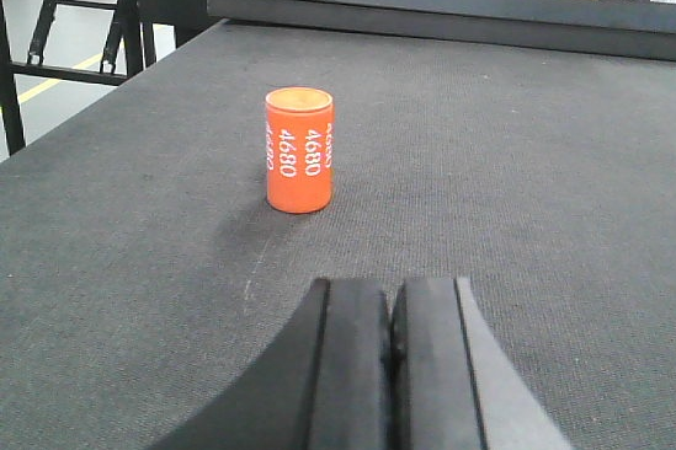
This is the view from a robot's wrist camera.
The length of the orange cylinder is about 8.8 centimetres.
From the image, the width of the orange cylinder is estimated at 4.4 centimetres.
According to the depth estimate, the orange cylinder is 40.8 centimetres from the camera.
